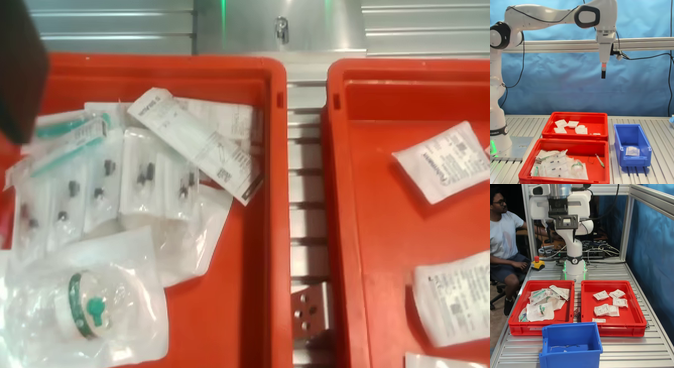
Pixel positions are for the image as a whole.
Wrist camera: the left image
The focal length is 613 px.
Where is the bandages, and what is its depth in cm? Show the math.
Position in the image: (446, 159)
Edges: (433, 137), (457, 191)
Span in the image = sqrt((457 - 433)**2 + (191 - 137)**2) = 59 px
True span ~ 6.3 cm
Distance = focal length * true span / span in the image = 613 * 6.3 / 59 = 65.5 cm
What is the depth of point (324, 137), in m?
0.63
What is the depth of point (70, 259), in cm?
53.4
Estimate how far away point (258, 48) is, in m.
0.73
